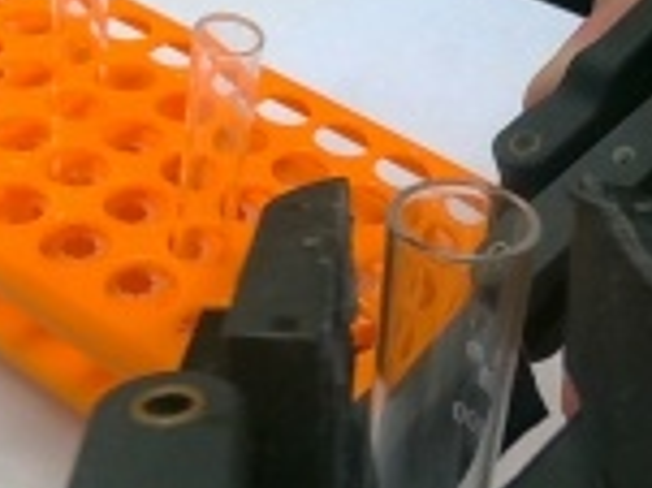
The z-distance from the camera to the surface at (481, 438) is 10.8cm.
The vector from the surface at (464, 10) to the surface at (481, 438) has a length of 39.5cm.
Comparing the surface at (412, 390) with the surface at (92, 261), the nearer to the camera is the surface at (412, 390).
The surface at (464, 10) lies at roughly 47.3cm from the camera.
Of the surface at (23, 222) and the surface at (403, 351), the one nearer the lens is the surface at (403, 351).
